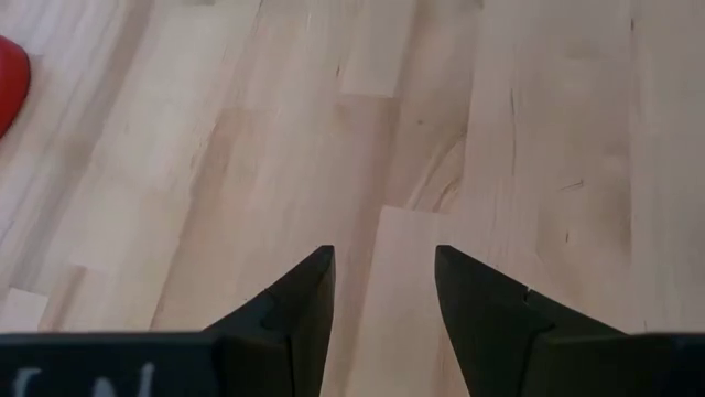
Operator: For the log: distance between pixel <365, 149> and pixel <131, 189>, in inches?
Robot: Roughly 7.3 in.
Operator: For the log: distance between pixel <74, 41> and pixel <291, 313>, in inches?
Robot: Roughly 16.4 in.
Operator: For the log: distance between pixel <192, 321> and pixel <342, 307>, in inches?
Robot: Roughly 4.0 in.
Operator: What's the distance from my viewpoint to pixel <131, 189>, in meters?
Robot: 0.274 m.
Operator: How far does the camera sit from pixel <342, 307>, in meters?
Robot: Around 0.215 m.
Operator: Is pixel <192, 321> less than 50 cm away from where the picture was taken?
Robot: yes
